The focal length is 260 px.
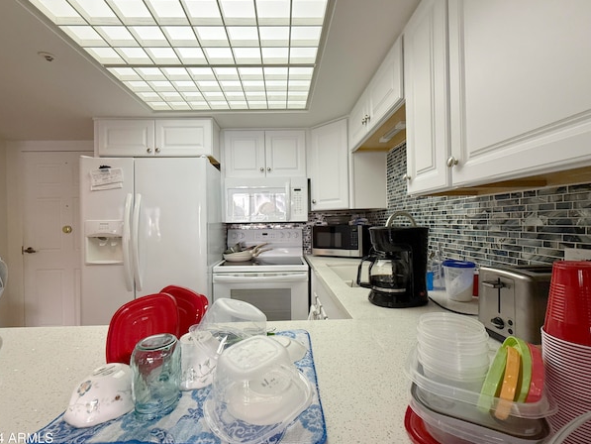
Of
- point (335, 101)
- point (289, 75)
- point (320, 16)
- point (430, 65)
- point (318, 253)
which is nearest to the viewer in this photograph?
point (430, 65)

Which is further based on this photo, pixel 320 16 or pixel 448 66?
pixel 320 16

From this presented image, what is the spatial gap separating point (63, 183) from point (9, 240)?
0.81 meters

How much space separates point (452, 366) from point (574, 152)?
1.48ft

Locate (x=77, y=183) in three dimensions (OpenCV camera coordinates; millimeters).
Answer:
(-2384, -416, 2783)

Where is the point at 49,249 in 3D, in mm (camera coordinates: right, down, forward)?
(-2690, 297, 2768)

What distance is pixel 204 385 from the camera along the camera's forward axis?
1.79 ft

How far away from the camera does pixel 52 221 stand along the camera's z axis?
9.12 feet

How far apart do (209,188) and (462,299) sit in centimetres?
184

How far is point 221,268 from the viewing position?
7.04ft

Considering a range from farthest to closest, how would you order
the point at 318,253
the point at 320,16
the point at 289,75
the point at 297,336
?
the point at 318,253 → the point at 289,75 → the point at 320,16 → the point at 297,336

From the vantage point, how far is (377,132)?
172 cm

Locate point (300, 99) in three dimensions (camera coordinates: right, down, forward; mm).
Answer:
(35, -943, 2003)

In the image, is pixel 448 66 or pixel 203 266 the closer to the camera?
pixel 448 66

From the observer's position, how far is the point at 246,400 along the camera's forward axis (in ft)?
1.40

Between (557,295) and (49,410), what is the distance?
3.06 ft

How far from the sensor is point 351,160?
89.0 inches

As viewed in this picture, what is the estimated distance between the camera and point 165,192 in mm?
1984

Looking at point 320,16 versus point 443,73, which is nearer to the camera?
point 443,73

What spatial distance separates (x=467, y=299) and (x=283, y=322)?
78cm

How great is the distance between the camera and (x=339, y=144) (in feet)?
7.60

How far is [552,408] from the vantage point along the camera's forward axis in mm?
364

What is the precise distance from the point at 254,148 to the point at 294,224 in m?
0.89
